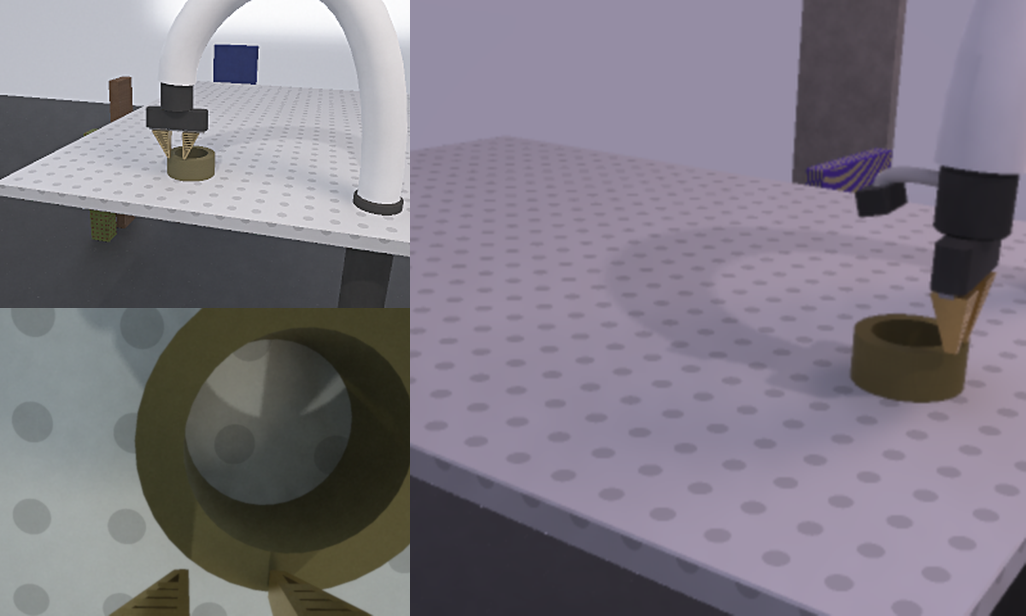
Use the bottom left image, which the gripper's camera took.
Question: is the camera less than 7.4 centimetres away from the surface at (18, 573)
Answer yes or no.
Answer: no

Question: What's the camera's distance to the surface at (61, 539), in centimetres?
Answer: 17.9 centimetres

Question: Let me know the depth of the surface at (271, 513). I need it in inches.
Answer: 6.6 inches

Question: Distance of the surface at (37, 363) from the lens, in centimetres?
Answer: 15.8 centimetres

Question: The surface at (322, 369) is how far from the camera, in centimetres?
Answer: 16.4 centimetres

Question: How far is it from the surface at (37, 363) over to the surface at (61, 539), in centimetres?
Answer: 8.5 centimetres

